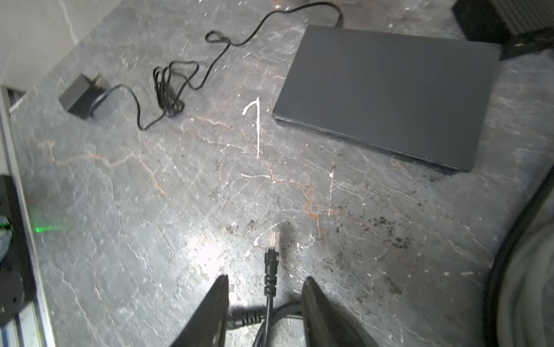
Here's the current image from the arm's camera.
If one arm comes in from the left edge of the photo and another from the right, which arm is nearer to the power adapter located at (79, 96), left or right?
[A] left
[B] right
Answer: A
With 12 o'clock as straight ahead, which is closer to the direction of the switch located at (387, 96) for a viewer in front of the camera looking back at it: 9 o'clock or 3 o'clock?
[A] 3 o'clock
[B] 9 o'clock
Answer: B
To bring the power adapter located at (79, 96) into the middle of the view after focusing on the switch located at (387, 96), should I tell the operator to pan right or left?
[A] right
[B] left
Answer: B
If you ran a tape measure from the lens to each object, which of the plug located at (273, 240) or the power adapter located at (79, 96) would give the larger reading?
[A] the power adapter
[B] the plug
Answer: A
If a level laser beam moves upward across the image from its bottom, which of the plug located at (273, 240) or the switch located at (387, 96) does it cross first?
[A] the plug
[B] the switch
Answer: A
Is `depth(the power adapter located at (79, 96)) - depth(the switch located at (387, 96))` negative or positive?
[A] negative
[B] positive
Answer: B
